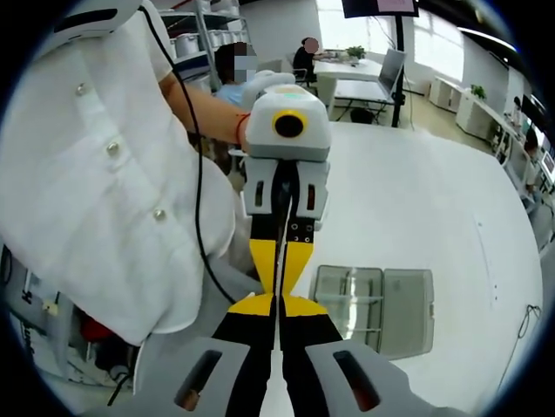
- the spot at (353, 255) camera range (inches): 13.3
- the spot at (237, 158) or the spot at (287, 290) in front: spot at (287, 290)
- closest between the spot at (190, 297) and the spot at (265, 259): spot at (265, 259)
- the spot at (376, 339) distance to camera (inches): 7.9
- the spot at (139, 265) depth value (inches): 5.3
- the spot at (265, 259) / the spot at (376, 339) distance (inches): 9.6
